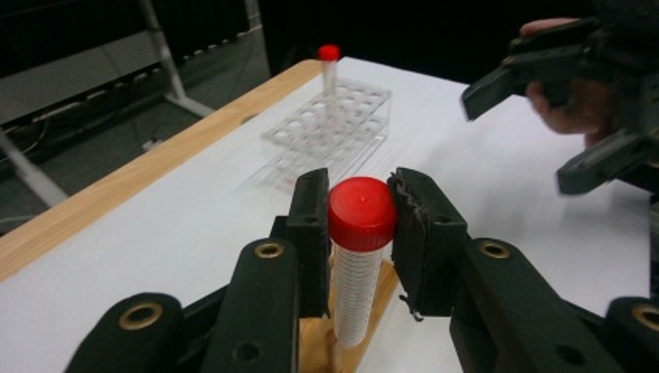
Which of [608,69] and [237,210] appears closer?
[608,69]

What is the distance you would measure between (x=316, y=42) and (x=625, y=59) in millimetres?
1361

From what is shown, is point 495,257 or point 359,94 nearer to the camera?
point 495,257

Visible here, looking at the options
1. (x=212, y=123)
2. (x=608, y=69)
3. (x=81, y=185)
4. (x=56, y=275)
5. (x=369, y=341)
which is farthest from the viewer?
(x=81, y=185)

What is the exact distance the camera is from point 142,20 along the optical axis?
170.8 cm

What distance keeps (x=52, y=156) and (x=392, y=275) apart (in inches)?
71.71

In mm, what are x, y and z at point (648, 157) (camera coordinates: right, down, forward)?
(168, -15, 176)

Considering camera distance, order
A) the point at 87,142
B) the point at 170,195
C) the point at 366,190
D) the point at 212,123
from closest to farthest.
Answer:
the point at 366,190, the point at 170,195, the point at 212,123, the point at 87,142

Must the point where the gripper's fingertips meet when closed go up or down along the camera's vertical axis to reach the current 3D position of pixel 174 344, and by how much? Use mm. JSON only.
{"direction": "down", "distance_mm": 19}

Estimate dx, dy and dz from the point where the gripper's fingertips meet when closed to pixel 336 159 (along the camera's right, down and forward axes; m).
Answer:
(-0.002, -0.039, 0.269)

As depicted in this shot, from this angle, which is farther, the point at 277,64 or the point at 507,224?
the point at 277,64

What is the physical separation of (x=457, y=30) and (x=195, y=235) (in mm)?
858

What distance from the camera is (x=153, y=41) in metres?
1.59

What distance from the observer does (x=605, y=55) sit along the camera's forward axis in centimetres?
21.1

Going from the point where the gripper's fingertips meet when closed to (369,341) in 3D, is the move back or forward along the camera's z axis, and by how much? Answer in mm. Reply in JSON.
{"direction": "forward", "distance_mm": 148}

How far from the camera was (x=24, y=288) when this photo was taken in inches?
12.44

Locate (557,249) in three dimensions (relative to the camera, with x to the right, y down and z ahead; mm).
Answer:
(219, 60, 322)

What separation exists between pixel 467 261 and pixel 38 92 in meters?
1.82

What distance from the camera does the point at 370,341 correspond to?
0.26m

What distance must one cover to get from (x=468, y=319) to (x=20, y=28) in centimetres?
207.0

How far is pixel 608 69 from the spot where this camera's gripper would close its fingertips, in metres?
0.21

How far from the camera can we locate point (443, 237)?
73 mm

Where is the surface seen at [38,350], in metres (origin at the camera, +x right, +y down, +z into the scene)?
(-0.237, 0.133, 0.273)

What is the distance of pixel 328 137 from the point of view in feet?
1.17

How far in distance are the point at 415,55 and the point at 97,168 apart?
4.493 feet

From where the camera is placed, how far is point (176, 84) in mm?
1731

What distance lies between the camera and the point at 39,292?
0.31 metres
